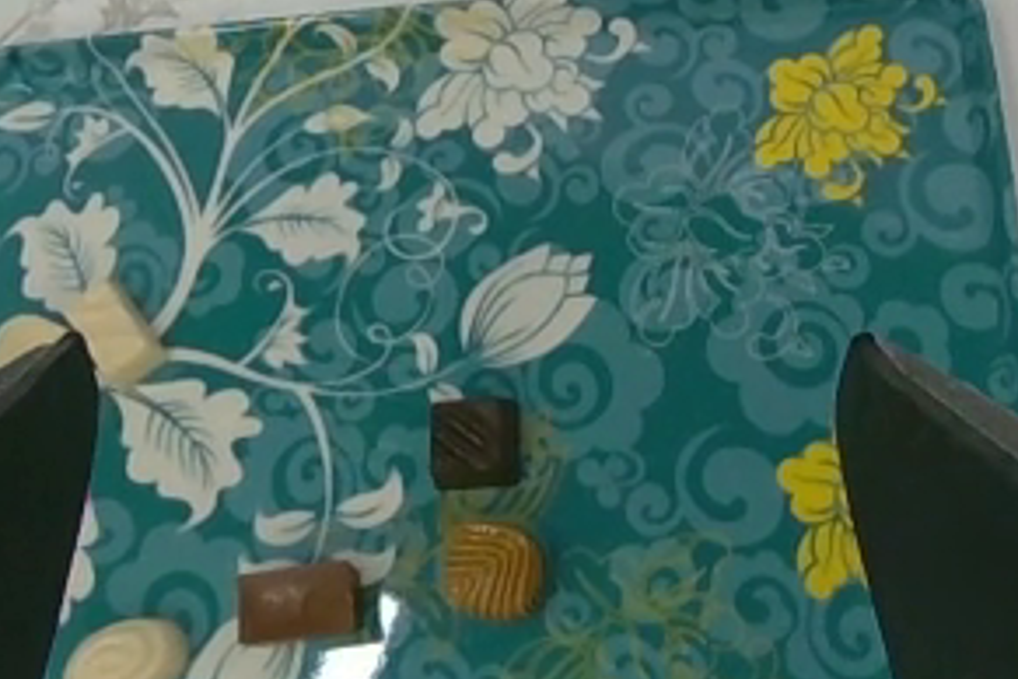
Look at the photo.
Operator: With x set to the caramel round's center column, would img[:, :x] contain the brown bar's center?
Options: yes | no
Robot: yes
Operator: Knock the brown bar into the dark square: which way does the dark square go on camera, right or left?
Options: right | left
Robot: right
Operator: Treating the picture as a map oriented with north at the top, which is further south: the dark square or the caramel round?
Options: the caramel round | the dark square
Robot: the caramel round
